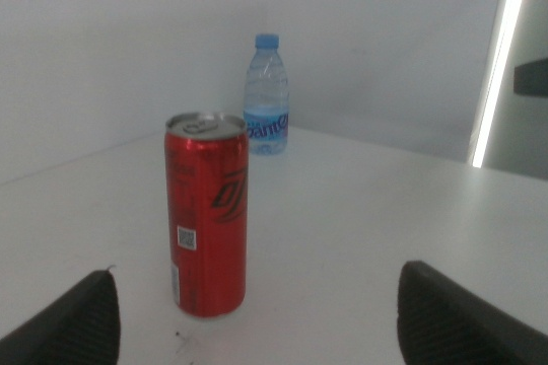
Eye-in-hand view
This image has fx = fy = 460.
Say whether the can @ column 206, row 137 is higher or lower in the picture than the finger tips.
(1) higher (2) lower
1

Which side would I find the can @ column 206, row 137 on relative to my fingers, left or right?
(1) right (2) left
2

